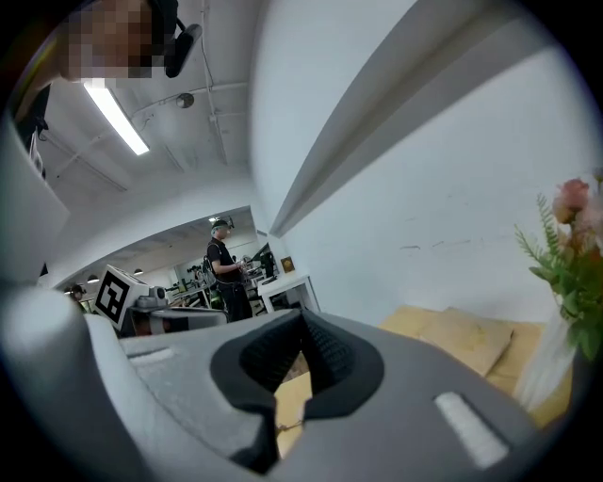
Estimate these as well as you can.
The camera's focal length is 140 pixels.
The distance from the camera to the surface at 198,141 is 6.1ft.
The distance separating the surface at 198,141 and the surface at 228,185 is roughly 3.4ft.
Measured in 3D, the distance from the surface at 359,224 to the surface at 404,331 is 1.6ft.
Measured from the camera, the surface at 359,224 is 2.2ft away.
